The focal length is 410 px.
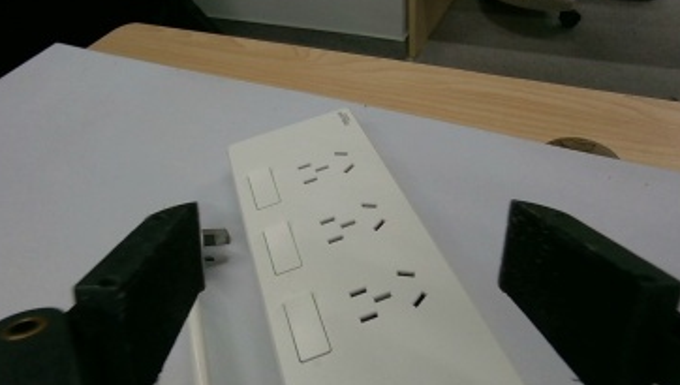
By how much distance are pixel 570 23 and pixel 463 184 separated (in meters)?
1.574

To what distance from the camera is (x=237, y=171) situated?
0.244 meters

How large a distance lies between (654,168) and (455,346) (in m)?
0.174

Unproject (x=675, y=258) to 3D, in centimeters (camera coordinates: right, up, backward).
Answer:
(16.1, -3.2, -20.5)

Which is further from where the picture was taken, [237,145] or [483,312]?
[237,145]

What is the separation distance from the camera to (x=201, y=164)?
0.291 meters

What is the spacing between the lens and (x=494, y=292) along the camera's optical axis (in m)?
0.203

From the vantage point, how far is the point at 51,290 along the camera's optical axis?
0.761 ft

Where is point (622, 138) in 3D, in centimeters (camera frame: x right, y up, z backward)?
(19.3, 3.7, -28.9)

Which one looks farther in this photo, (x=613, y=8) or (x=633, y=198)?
(x=613, y=8)

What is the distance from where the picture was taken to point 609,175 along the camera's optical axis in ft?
0.796

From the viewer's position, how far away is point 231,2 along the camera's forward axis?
1.596m

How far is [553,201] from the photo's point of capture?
0.235 m

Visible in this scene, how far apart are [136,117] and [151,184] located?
93mm

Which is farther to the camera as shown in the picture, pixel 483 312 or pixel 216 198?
pixel 216 198

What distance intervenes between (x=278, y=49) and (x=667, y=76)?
133.5 centimetres

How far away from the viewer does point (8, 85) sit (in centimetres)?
41.2

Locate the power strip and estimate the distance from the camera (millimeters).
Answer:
(361, 261), 193 millimeters
